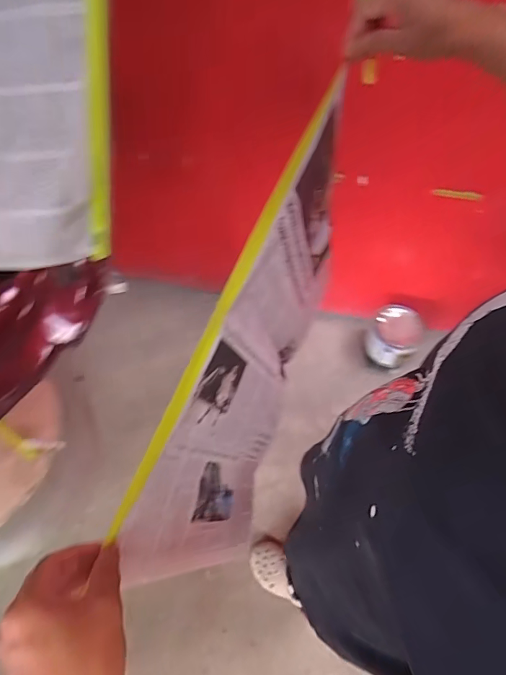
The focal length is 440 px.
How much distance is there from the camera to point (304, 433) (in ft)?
4.65

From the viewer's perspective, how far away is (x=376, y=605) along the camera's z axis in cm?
29.1

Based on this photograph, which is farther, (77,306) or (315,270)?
(315,270)

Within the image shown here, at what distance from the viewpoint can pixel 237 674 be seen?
1.13 meters

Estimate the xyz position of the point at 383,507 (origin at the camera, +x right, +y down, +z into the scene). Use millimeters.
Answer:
(80, 104, 271)

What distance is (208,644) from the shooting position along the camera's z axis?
1.17 m

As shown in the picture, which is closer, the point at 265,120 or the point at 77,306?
the point at 77,306

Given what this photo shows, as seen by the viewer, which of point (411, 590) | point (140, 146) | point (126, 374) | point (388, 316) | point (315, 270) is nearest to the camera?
point (411, 590)

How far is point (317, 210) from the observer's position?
52.3 cm

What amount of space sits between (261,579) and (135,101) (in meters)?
1.18

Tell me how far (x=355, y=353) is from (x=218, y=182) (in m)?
0.74

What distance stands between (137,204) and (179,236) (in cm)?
24.1

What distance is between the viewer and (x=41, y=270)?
1.744ft

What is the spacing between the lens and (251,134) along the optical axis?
1.15m

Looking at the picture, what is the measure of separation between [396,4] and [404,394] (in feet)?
1.20

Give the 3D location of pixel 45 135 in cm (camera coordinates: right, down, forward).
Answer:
(-21.8, -21.2, 46.1)

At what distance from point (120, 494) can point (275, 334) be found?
3.403 feet

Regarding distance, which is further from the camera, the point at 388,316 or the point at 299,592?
the point at 388,316

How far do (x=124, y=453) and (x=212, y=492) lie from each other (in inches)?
37.95

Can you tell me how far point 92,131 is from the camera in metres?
0.41

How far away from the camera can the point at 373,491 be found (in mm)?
292

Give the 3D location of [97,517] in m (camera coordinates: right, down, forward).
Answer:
(-0.482, 0.558, 1.367)

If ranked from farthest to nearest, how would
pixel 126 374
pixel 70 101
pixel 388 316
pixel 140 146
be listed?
pixel 126 374 > pixel 388 316 > pixel 140 146 > pixel 70 101
